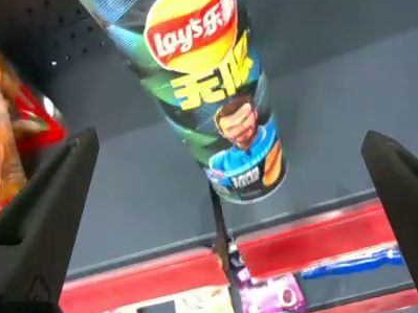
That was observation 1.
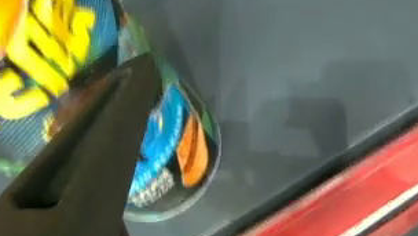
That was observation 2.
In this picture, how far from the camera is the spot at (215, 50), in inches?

9.9 in

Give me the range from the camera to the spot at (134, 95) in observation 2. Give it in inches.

4.6 in

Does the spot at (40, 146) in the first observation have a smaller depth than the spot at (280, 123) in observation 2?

no

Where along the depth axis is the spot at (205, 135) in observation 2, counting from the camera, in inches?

8.1 in

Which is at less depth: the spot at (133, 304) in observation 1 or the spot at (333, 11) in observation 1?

the spot at (133, 304) in observation 1

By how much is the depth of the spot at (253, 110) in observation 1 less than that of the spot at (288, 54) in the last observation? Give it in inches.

1.7 in

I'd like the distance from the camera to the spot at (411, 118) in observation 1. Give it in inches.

10.3 in

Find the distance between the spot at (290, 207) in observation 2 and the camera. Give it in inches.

8.2 in

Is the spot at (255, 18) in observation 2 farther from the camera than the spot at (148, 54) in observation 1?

yes

